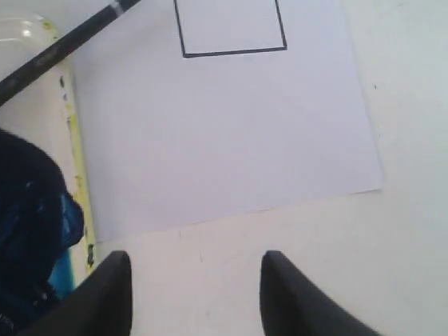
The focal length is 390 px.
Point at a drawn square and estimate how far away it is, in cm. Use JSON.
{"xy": [214, 27], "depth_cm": 30.4}
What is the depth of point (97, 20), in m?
0.261
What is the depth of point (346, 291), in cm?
27.7
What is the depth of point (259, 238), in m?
0.275
